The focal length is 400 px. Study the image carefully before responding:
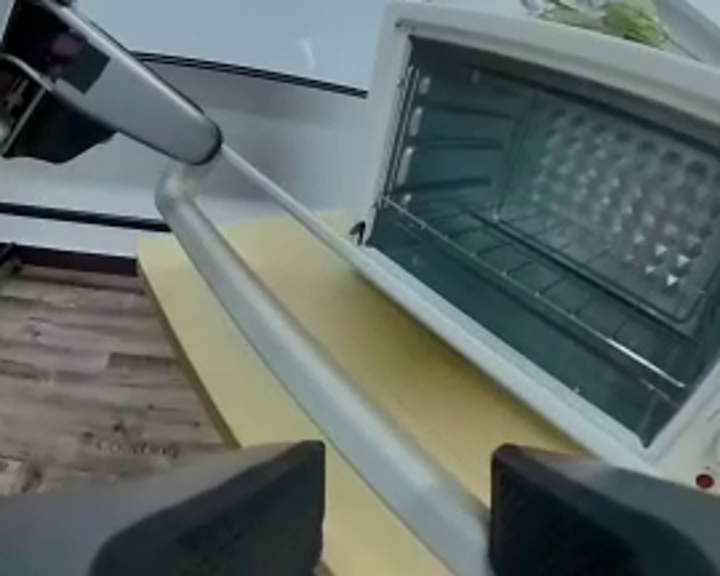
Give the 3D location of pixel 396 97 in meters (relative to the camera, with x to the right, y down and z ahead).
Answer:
(0.029, -0.170, 0.332)

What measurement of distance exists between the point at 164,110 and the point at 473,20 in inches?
8.61

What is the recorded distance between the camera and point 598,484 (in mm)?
75

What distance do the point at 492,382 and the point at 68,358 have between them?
4.163ft

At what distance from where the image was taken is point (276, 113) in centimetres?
119.7

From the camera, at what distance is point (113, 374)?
1.098 m

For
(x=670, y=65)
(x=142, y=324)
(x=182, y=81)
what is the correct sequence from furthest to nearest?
(x=142, y=324) > (x=182, y=81) > (x=670, y=65)

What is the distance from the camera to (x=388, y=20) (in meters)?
0.302

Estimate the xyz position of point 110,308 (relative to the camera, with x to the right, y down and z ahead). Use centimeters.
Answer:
(-86.3, 8.0, 130.8)

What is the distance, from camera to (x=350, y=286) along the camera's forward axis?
41.5 centimetres

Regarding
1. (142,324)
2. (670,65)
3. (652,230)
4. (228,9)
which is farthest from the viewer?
(142,324)

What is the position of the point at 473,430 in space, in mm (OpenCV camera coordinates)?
(81, 107, 282)

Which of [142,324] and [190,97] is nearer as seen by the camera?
[190,97]

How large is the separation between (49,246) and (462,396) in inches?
64.66

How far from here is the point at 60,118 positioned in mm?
175

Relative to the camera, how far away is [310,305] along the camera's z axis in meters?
0.378

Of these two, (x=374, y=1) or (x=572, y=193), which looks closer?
(x=572, y=193)

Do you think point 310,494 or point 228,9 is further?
point 228,9

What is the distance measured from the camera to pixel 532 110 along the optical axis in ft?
1.517

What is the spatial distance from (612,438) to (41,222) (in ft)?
5.706

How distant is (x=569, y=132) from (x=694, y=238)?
201 millimetres

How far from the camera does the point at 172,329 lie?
32.3 cm

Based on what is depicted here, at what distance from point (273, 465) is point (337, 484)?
0.161 metres
